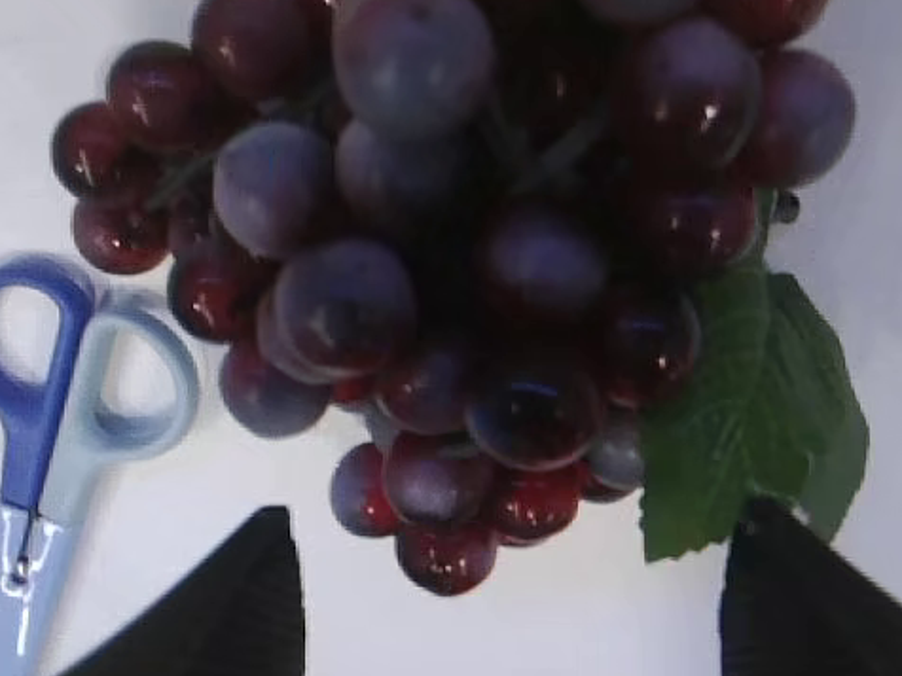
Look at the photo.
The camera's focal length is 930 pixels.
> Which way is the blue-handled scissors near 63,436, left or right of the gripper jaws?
left
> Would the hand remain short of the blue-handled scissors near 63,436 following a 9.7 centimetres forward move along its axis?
no
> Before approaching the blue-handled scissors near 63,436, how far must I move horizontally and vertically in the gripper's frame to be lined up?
left: 9.4 centimetres, down: 3.0 centimetres
